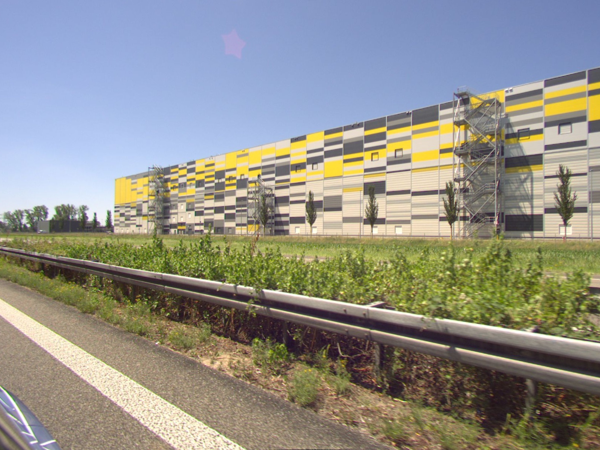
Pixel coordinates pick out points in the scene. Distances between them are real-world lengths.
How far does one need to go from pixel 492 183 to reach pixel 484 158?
5.17m

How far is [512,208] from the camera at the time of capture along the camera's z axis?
6806 cm

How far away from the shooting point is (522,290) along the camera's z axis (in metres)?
3.12

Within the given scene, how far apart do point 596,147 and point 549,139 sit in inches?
281

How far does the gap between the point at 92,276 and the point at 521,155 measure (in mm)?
74364

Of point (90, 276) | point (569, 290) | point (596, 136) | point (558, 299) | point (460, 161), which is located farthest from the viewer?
point (460, 161)

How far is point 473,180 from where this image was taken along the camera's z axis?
72900 mm

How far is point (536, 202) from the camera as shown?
6535 centimetres

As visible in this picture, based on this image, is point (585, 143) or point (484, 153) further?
point (484, 153)

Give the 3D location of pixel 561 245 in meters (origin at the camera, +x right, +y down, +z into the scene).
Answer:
(33.89, 2.52, 47.08)

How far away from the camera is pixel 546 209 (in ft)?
211

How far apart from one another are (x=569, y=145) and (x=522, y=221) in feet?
47.9

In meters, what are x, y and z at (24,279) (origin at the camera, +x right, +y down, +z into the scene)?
(-7.63, 1.47, 10.72)

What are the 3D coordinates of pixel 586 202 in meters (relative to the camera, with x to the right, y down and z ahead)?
(47.68, -3.60, 60.33)

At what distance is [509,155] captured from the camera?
68.7 m

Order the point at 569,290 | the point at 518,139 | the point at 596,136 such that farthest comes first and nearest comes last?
the point at 518,139
the point at 596,136
the point at 569,290

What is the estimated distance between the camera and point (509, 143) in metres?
68.6

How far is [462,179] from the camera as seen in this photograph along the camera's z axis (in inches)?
2842

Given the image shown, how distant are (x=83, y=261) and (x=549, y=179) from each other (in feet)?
244

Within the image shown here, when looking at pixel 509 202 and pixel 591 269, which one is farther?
pixel 509 202

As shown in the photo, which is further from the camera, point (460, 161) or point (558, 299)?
point (460, 161)

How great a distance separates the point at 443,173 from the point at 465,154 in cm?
573

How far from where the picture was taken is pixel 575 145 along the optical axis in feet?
202
